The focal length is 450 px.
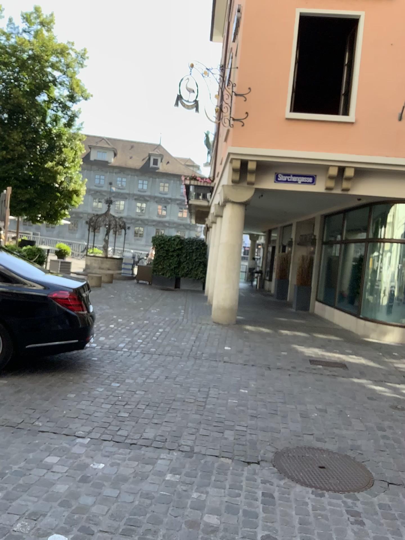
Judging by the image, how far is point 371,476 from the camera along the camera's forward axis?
3.28 m

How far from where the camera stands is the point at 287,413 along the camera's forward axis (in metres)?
4.36

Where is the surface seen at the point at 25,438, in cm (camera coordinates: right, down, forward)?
(-133, 128, 339)

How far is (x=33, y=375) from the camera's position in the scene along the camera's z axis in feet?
16.1

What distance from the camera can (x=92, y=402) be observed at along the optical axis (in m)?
4.25

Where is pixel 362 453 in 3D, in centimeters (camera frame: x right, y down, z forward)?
(129, 150, 367)

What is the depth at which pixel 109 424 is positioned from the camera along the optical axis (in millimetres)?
3793

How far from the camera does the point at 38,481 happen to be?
280 centimetres

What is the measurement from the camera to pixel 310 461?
136 inches

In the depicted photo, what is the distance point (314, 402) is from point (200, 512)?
2388 millimetres

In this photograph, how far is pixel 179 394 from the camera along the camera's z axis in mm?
4656

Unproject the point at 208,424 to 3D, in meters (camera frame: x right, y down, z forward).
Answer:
(0.05, 1.36, 3.96)

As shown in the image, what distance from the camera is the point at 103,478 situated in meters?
2.89

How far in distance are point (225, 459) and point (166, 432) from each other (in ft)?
2.01
